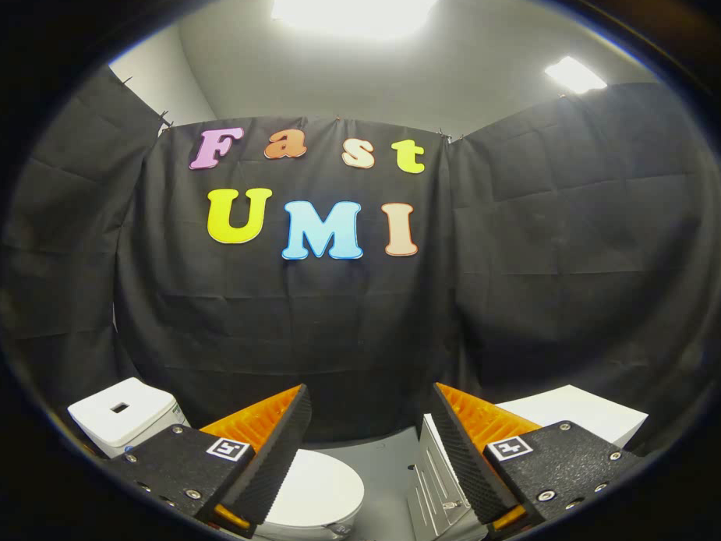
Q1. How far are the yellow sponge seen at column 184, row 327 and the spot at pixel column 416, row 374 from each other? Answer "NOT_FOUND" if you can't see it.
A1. NOT_FOUND

